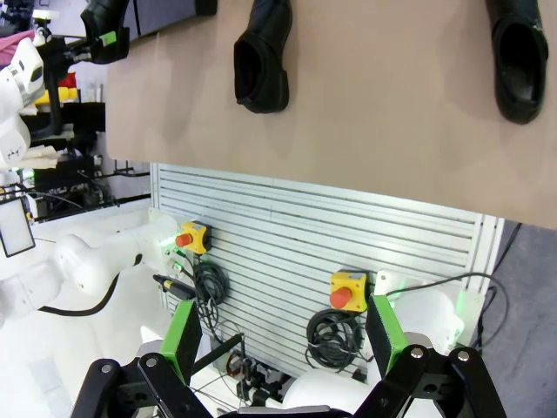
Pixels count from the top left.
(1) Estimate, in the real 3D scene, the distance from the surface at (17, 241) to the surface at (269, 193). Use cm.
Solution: 89 cm.
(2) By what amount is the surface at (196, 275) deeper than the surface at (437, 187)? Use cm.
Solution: 54 cm.
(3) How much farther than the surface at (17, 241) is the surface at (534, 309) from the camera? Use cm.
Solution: 19 cm.
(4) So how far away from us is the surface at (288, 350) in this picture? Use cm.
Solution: 87 cm.
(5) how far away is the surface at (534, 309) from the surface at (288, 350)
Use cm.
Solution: 111 cm.
